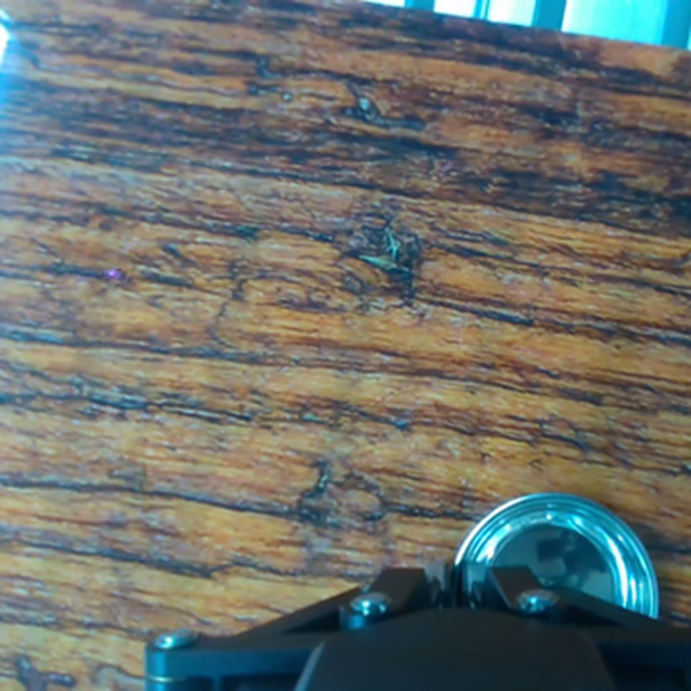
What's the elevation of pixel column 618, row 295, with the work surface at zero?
0.000 metres
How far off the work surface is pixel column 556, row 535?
0.024 metres
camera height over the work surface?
0.271 metres
